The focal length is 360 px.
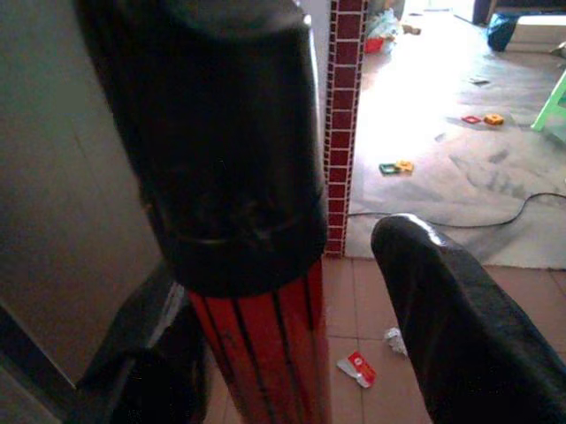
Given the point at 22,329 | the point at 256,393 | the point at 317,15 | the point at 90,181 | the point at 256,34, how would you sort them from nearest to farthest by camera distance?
the point at 256,34 → the point at 256,393 → the point at 22,329 → the point at 90,181 → the point at 317,15

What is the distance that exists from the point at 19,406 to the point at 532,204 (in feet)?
4.692

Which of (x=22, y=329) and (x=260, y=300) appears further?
(x=22, y=329)

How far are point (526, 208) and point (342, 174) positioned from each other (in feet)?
2.436

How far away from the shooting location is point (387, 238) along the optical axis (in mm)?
89

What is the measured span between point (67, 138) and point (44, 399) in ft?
0.971

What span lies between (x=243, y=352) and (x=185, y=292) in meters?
0.015

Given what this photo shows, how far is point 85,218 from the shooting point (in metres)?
0.417

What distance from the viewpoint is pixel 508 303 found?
0.060 metres

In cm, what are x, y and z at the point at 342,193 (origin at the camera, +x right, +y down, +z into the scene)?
(15.0, -3.7, 93.5)

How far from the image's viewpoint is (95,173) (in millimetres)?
432

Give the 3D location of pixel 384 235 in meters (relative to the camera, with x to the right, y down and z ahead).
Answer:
(0.025, 0.007, 0.090)

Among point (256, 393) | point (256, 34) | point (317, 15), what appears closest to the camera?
point (256, 34)

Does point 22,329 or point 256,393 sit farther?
point 22,329

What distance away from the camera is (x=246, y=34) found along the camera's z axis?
49mm

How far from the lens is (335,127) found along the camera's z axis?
83.8 centimetres

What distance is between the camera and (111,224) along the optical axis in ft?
1.527

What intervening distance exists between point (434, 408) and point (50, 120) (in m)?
0.419

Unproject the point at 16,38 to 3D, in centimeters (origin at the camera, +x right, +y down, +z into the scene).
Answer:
(-23.9, -15.1, 32.5)

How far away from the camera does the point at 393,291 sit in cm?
8.7

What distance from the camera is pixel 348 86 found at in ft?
2.563

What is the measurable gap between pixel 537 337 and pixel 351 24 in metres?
0.766

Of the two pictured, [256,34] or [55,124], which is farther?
[55,124]
